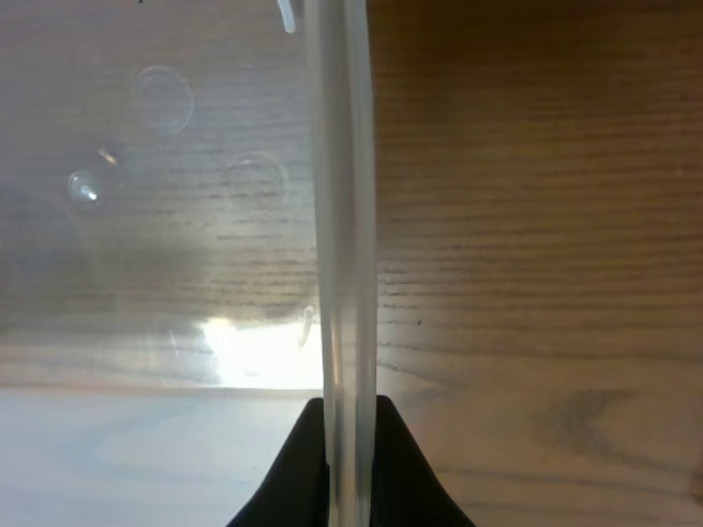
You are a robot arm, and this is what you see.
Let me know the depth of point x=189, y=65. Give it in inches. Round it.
6 inches
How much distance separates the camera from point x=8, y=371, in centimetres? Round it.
21 centimetres
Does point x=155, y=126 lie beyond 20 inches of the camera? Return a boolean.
false
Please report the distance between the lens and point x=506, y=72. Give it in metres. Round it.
0.15 metres
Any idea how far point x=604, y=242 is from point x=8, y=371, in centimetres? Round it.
26 centimetres
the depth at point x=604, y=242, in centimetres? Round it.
18 centimetres
